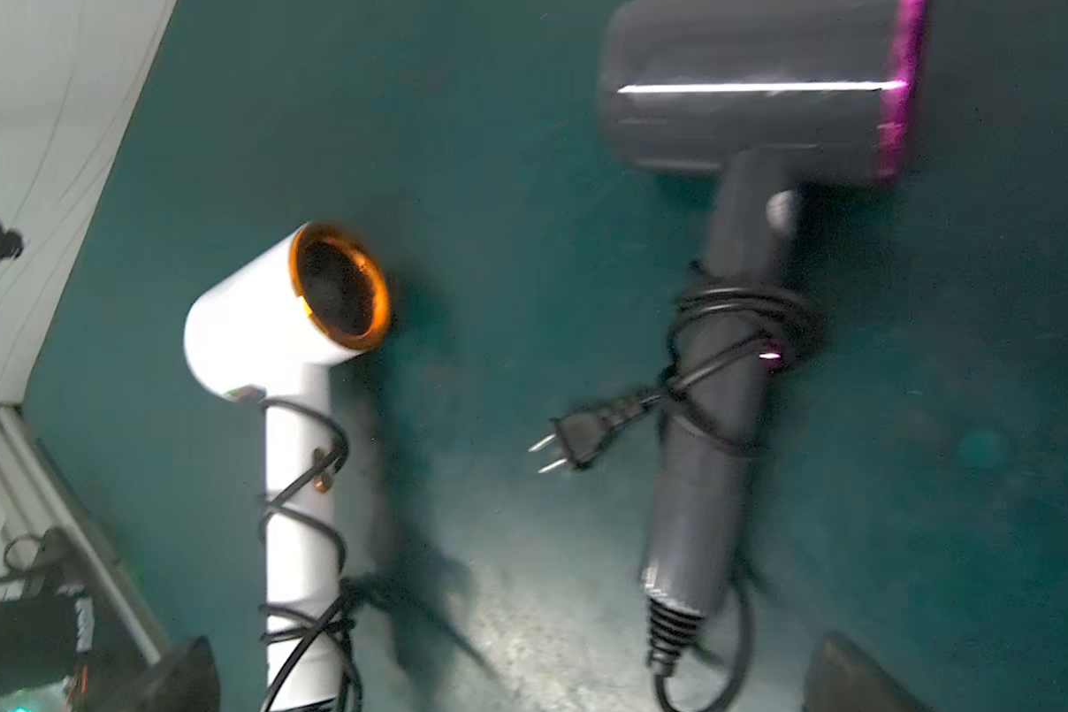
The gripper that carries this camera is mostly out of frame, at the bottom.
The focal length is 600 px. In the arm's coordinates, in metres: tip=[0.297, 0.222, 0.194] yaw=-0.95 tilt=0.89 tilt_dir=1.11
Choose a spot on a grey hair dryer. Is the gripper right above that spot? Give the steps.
Grey hair dryer: pixel (764, 65)
Spot straight below the gripper: (721, 590)
Error right in the picture ≈ 0.041 m
Error up in the picture ≈ 0.176 m
Picture right, in the arm's axes = (cos(yaw), sin(yaw)) = (cos(-0.95), sin(-0.95)) = (0.582, -0.813)
Picture up, in the arm's axes = (-sin(yaw), cos(yaw)) = (0.813, 0.582)
Move = error right × picture right + error up × picture up = 0.041 × (0.582, -0.813) + 0.176 × (0.813, 0.582) = (0.167, 0.069) m
Goal = tip + move = (0.297, 0.222) + (0.167, 0.069) = (0.464, 0.291) m
Length of the move = √(0.167² + 0.069²) = 0.181 m
Lined up (within 0.02 m)? 0.181 ≥ 0.02, so no
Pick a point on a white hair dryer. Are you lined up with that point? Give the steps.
White hair dryer: pixel (278, 312)
Spot straight below the gripper: (721, 590)
Error right in the picture ≈ -0.215 m
Error up in the picture ≈ 0.126 m
Picture right, in the arm's axes = (cos(yaw), sin(yaw)) = (cos(-0.95), sin(-0.95)) = (0.582, -0.813)
Picture up, in the arm's axes = (-sin(yaw), cos(yaw)) = (0.813, 0.582)
Move = error right × picture right + error up × picture up = -0.215 × (0.582, -0.813) + 0.126 × (0.813, 0.582) = (-0.023, 0.248) m
Goal = tip + move = (0.297, 0.222) + (-0.023, 0.248) = (0.274, 0.470) m
Length of the move = √((-0.023)² + 0.248²) = 0.249 m
Lined up (within 0.02 m)? 0.249 ≥ 0.02, so no
